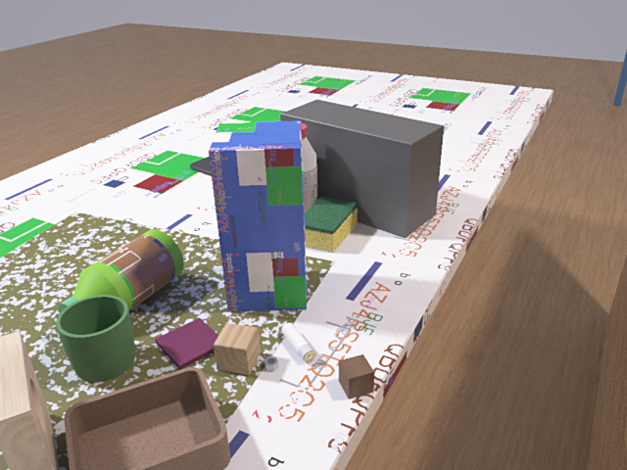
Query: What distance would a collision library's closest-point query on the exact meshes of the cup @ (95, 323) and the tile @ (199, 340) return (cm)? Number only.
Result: 2.2
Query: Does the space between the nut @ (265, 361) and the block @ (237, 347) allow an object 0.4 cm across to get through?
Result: Yes.
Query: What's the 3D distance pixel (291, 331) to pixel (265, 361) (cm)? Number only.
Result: 4.4
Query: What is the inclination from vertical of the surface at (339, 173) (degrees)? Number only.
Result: 0
